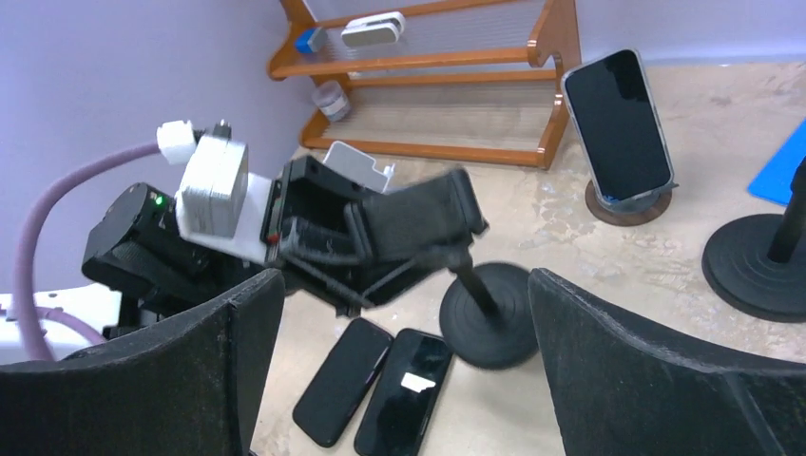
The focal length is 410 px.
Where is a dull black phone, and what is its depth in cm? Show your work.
Location: (605, 87)
Opposite edges: (597, 61), (641, 195)
Size in the image = sqrt((641 - 597)**2 + (195 - 61)**2) = 141 px
True size ~ 14.5 cm
Distance from the camera = focal length * true size / size in the image = 410 * 14.5 / 141 = 42.2 cm
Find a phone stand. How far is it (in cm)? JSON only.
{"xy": [754, 256], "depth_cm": 39.0}
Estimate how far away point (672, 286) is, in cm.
42.2
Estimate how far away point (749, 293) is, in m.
0.377
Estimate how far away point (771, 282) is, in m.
0.373
